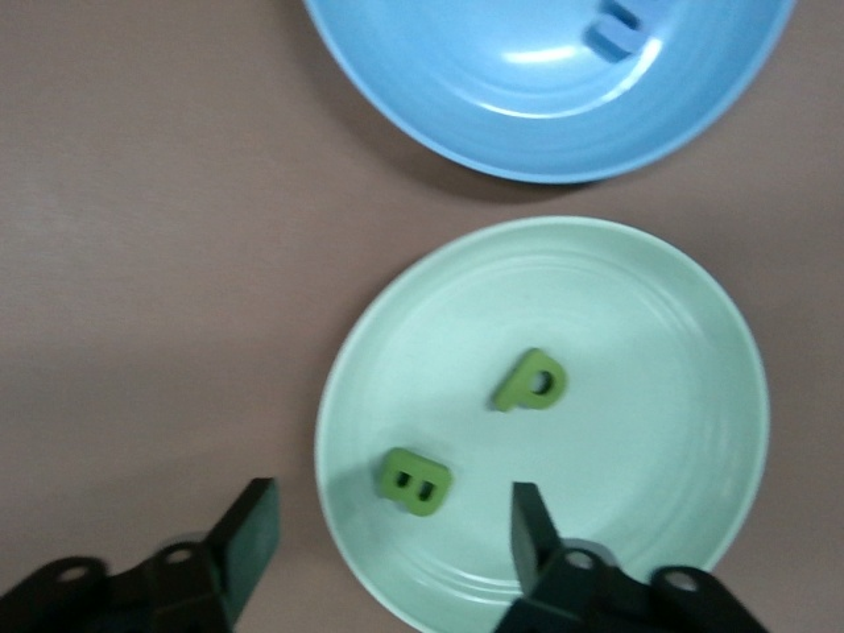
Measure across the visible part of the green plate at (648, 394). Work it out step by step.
Physical size ~ 19.3 cm
Opposite edges: (316, 478), (759, 353)
Size in the image = sqrt((759 - 316)**2 + (478 - 353)**2) = 460 px
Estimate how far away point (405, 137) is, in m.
0.215
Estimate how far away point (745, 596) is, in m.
0.270
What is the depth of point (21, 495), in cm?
22.1
